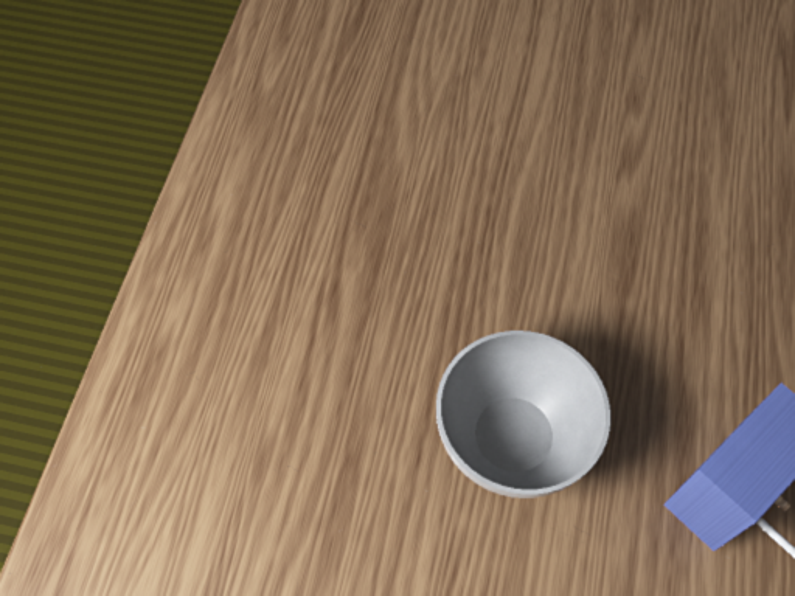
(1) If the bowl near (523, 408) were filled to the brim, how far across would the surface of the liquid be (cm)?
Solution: 9.9
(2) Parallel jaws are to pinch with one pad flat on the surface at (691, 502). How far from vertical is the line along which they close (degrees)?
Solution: 90
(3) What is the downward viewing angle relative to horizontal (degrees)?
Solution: 62
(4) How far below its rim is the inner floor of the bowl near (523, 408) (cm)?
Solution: 4.5
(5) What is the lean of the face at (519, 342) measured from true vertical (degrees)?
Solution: 11
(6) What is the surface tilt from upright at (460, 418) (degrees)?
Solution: 41
